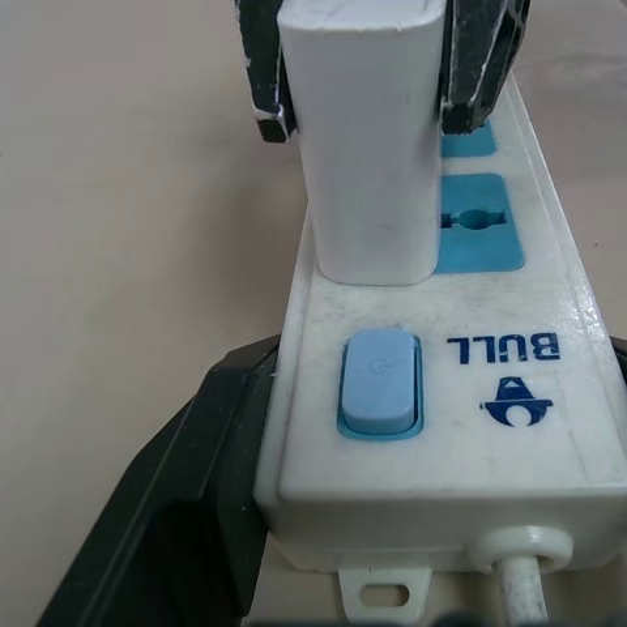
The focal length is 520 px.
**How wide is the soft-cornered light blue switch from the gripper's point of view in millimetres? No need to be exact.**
12 mm

